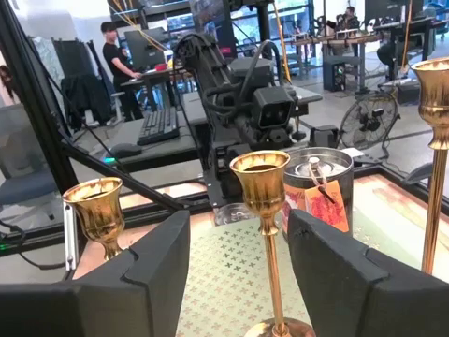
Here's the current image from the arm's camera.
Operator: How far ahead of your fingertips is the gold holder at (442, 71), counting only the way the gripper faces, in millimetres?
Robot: 55 mm in the pointing direction.
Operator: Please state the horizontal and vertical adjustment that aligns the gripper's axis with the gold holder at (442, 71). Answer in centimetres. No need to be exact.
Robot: It's 10 cm right and 5 cm up.
